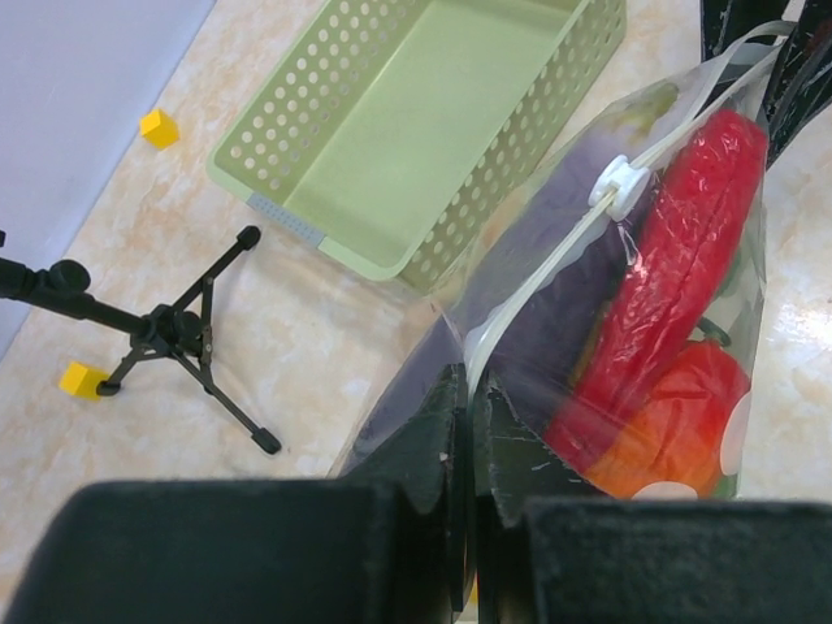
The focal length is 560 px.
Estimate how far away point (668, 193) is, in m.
0.168
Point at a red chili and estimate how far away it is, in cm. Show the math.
Position in the image: (690, 233)
Endpoints: (626, 277), (702, 312)
Apparent span = sqrt((702 - 626)^2 + (312 - 277)^2) = 84 px
True span ≈ 2.6 cm
Distance = focal length * true span / apparent span = 560 * 2.6 / 84 = 17.3 cm
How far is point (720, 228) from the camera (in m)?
0.169
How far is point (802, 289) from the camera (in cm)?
34.0
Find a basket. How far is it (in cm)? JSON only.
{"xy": [407, 113], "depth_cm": 48.9}
